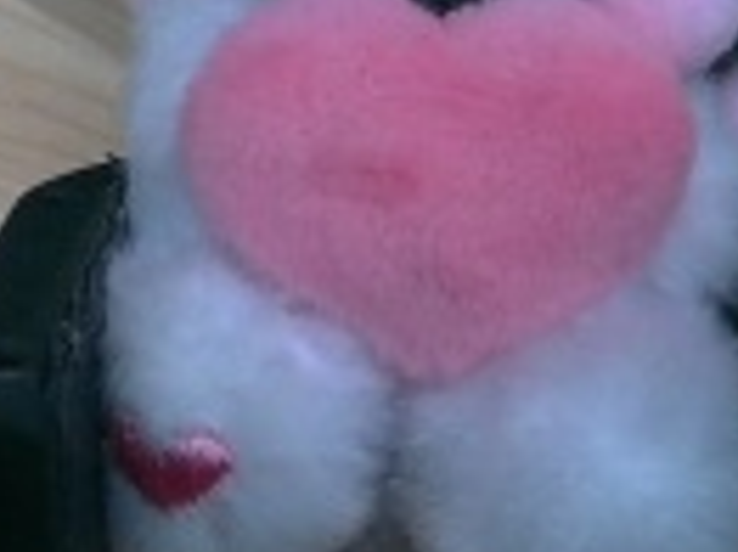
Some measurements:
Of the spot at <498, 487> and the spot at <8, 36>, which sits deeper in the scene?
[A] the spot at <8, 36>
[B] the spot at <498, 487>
A
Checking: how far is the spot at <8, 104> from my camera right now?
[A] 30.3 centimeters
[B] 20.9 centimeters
B
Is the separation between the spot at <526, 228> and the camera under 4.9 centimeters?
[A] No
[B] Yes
A
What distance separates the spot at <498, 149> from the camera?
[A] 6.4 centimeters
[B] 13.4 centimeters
A
